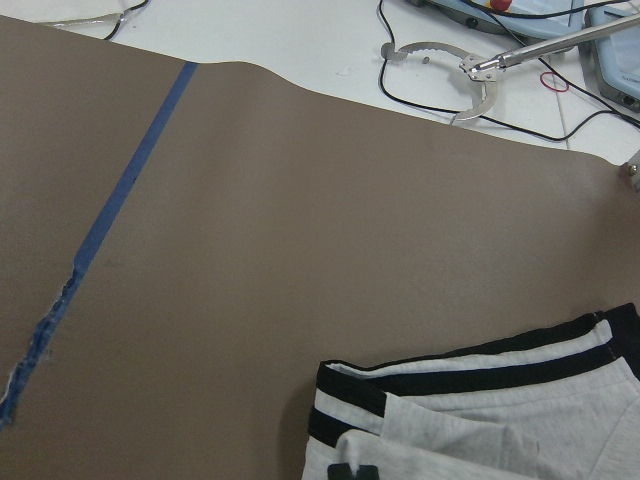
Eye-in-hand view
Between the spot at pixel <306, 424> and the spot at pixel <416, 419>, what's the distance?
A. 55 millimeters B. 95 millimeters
A. 55 millimeters
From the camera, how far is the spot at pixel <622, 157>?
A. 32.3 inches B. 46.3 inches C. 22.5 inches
C. 22.5 inches
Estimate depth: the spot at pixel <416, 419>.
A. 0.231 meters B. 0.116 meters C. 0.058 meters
A. 0.231 meters
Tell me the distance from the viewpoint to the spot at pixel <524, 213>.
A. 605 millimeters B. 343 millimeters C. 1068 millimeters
B. 343 millimeters
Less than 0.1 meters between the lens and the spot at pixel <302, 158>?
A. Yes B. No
B. No
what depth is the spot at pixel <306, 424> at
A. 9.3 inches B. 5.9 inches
A. 9.3 inches
